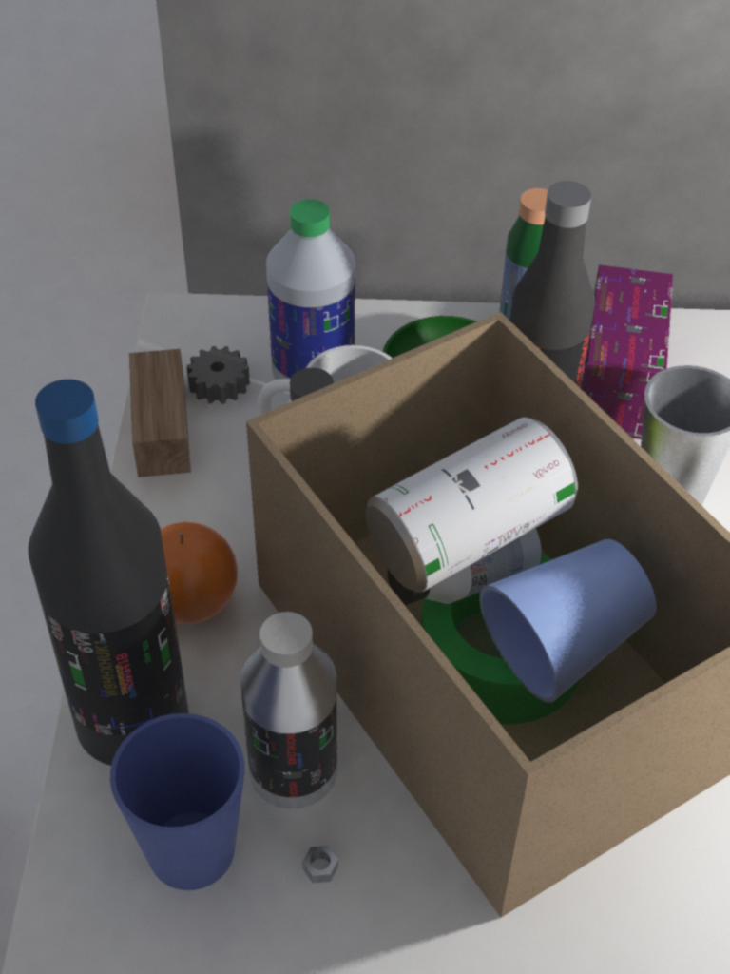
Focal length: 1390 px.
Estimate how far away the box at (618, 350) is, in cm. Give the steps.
Actual size ≈ 6.2 cm
Edges: (588, 346), (668, 358)
Size in pixels = √((668 - 588)² + (358 - 346)²) = 81 px
Depth = focal length × actual size / size in pixels = 1390 × 6.2 / 81 = 106.4 cm
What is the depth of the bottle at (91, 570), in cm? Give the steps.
Actual size ≈ 7.3 cm
Edges: (37, 585), (163, 551)
Size in pixels = √((163 - 37)² + (585 - 551)²) = 131 px
Depth = focal length × actual size / size in pixels = 1390 × 7.3 / 131 = 77.5 cm
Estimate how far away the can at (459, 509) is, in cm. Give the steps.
Actual size ≈ 13.3 cm
Edges: (379, 554), (566, 450)
Size in pixels = √((566 - 379)² + (554 - 450)²) = 214 px
Depth = focal length × actual size / size in pixels = 1390 × 13.3 / 214 = 86.4 cm
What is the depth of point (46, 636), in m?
2.123
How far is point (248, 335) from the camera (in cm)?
118.9
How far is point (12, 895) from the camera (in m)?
1.844
